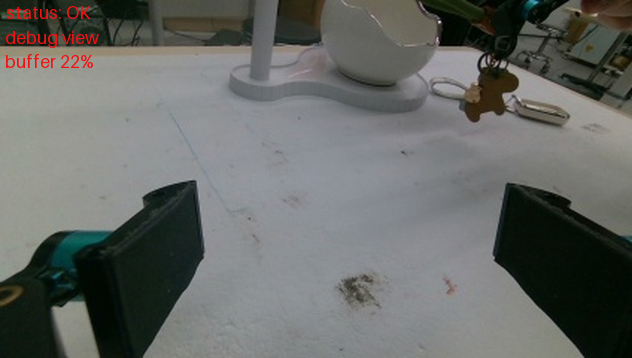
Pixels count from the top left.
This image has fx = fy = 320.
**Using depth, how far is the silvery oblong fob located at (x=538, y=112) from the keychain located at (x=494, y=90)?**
approx. 16.5 cm

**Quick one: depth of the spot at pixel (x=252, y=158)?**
approx. 24.2 cm

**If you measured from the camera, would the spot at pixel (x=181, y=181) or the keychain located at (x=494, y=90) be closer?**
the spot at pixel (x=181, y=181)

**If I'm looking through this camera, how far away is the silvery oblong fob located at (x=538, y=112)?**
approx. 41.7 cm

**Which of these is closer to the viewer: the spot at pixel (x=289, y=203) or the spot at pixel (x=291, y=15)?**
the spot at pixel (x=289, y=203)

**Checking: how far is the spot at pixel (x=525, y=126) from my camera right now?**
approx. 40.1 cm

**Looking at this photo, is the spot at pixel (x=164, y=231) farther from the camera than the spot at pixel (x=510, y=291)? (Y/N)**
N

